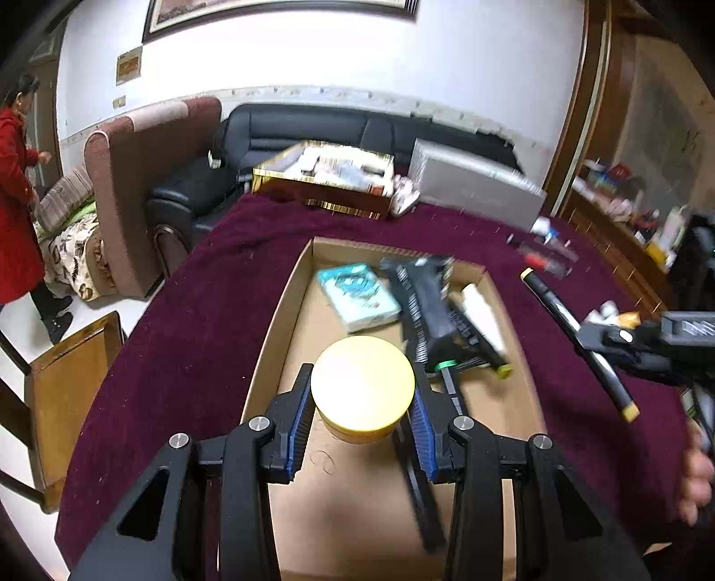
Operator: What's the camera's distance to the surface at (398, 140)? (in centimetres)
Robot: Maybe 126.6 cm.
Operator: Which sits in front relative to the camera, the stiff yellow jar at pixel (363, 387) or the surface at (452, 214)?
Robot: It's the stiff yellow jar at pixel (363, 387).
Operator: Where along the depth axis is the surface at (443, 292), counting from the camera? (in centimetres)
Robot: Somewhere near 24.8 cm.
Operator: What is the distance between the stiff yellow jar at pixel (363, 387) and the surface at (519, 109), measured point to point? (in centimetres)
Robot: About 199.8 cm, straight-line.
Operator: Give me the depth of the surface at (519, 109). (in centimetres)
Robot: I'd say 121.3 cm.
Operator: From this vantage point, how far off is the surface at (241, 138)? (in centimetres)
Robot: The camera is 119.8 cm from the surface at (241, 138).
Operator: How far off is the surface at (163, 326) from whoever took this picture? (in centimetres)
Robot: Roughly 20.1 cm.
